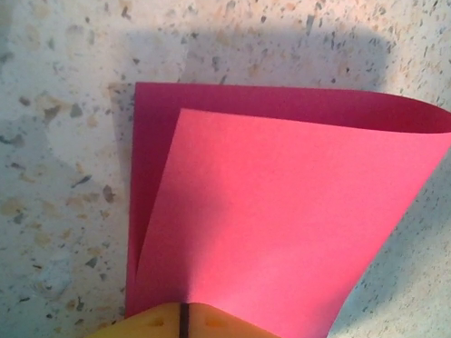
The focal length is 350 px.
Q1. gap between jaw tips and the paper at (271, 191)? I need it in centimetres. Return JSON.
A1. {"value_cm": 4.1}

